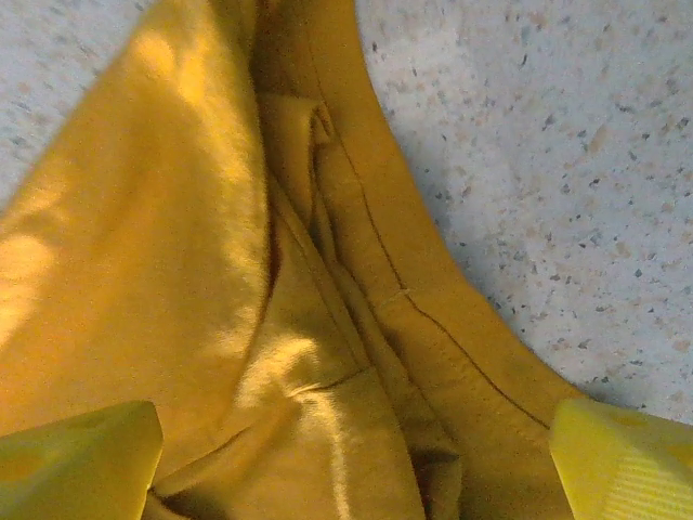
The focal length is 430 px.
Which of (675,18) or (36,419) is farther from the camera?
(36,419)

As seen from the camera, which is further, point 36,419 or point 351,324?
point 36,419

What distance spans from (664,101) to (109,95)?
0.157 m

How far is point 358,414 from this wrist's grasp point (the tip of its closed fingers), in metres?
0.027

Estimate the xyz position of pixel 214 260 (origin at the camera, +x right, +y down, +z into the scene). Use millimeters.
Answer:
(-39, -1, 123)

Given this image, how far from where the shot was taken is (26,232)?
132 millimetres

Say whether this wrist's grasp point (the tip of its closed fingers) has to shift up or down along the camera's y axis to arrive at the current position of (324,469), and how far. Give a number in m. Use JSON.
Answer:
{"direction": "down", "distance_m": 0.024}

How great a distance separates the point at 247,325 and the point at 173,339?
0.081 ft

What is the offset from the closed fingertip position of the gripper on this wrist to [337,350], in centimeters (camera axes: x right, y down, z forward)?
(-0.4, -1.0, 2.8)

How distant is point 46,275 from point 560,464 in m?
0.155

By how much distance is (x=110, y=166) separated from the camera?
0.125 metres

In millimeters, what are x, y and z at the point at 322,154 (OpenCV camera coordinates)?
(-8, -33, 128)

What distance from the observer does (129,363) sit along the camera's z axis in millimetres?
134

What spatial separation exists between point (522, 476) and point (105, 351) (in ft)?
0.470

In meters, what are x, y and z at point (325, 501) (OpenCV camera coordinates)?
(-0.007, 0.069, 0.123)

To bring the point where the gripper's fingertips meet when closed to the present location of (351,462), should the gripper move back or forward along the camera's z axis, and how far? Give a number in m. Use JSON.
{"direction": "forward", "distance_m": 0.025}

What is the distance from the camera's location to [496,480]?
141 mm

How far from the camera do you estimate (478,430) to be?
139 millimetres

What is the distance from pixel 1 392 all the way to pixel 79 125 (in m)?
0.098

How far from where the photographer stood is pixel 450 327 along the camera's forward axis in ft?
0.440

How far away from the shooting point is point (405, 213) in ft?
0.425

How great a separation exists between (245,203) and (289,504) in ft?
0.301

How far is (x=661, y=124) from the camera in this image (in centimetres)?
11.7

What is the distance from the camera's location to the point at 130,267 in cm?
13.1
